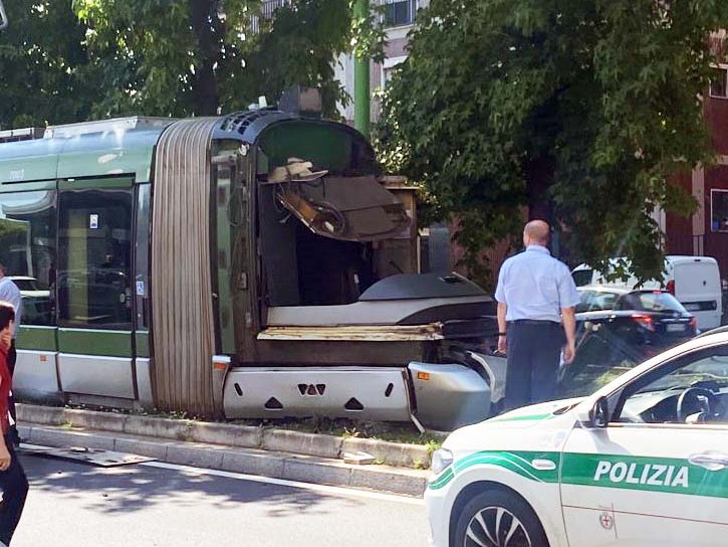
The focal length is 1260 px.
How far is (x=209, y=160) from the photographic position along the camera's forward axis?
39.7 ft

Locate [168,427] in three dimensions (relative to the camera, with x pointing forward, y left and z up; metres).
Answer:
(12.10, 1.88, -1.48)

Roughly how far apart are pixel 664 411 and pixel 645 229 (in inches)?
322

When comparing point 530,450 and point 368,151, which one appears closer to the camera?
point 530,450

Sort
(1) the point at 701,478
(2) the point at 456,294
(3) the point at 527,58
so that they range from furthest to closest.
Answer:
(3) the point at 527,58 > (2) the point at 456,294 > (1) the point at 701,478

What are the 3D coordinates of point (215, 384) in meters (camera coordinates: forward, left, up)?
(12.08, 1.43, -1.06)

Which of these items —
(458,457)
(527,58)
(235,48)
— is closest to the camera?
(458,457)

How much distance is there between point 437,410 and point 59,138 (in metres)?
5.56

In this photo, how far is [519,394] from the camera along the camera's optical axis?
9.99 meters

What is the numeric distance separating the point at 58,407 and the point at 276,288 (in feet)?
10.3

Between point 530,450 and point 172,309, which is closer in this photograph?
point 530,450

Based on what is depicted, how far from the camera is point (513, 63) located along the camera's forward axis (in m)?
13.8

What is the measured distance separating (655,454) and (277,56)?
524 inches

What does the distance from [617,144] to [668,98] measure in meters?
1.07

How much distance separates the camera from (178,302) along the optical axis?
40.3 ft

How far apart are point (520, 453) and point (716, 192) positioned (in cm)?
2572

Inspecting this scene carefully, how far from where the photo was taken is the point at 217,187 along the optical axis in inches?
473

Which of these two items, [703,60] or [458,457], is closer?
[458,457]

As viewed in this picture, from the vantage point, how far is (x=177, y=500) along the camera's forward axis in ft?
31.3

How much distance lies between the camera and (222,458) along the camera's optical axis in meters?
11.1

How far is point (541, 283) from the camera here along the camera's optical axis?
975cm

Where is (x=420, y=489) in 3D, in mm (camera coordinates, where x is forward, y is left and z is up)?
(9574, -426, -1635)

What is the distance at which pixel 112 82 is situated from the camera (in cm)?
1876
